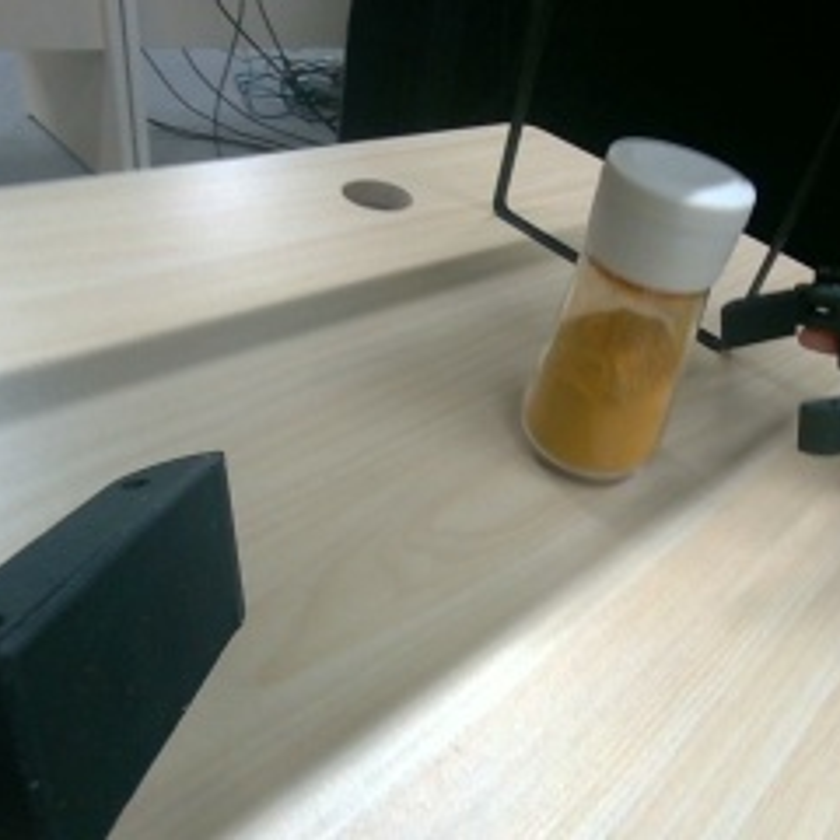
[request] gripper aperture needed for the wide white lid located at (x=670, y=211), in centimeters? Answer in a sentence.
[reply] The wide white lid located at (x=670, y=211) is approximately 5.4 centimeters in width.
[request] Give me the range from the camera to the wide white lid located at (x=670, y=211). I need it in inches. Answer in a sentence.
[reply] Seen from the camera, the wide white lid located at (x=670, y=211) lies at a depth of 10.5 inches.
